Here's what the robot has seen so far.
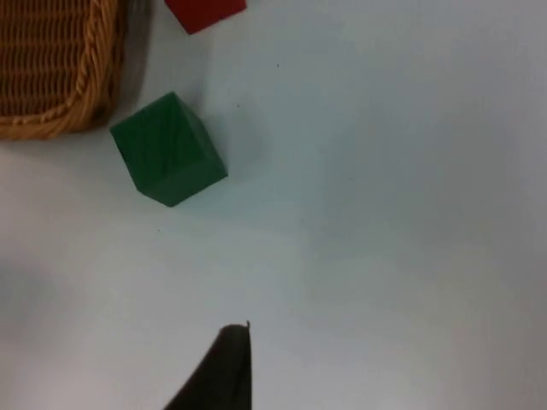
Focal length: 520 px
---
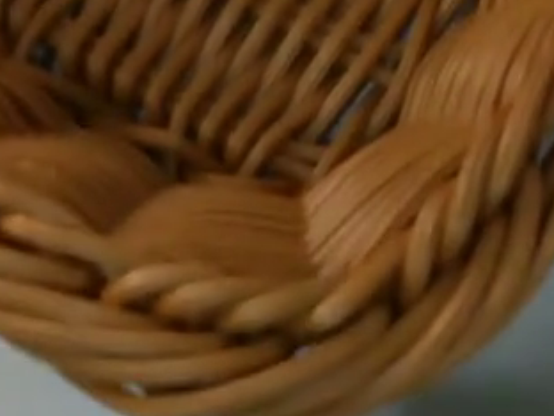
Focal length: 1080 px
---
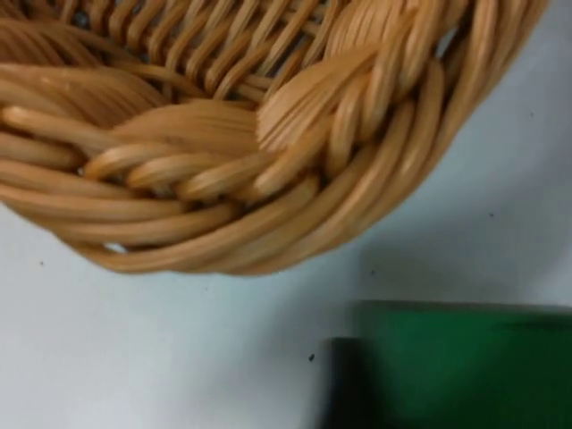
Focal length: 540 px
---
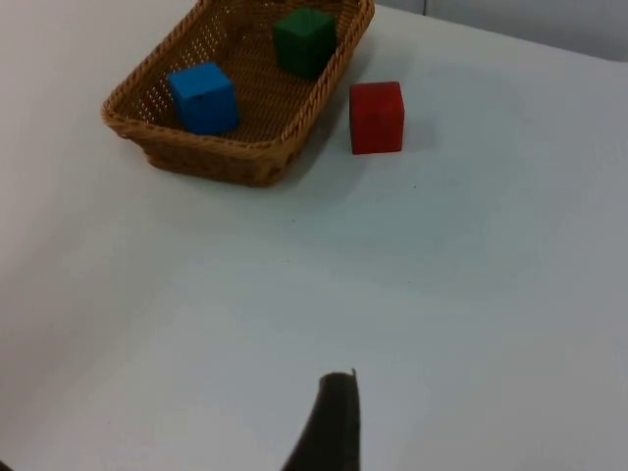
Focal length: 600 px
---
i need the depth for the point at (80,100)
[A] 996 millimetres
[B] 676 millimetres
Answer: [B] 676 millimetres
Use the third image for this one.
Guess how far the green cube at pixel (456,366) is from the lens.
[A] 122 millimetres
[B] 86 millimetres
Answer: [B] 86 millimetres
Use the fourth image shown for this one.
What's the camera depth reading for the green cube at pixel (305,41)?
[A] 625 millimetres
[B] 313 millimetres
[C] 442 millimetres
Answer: [A] 625 millimetres
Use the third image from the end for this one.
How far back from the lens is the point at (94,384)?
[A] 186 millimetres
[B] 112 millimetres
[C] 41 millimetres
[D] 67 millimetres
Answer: [B] 112 millimetres
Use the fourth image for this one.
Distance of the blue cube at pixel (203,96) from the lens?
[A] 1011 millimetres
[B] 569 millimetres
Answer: [B] 569 millimetres
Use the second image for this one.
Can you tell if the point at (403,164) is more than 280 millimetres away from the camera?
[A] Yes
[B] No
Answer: [B] No
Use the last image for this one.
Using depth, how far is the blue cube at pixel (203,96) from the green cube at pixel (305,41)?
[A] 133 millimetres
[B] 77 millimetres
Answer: [A] 133 millimetres
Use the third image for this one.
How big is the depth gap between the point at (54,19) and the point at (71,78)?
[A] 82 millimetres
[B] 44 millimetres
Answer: [B] 44 millimetres
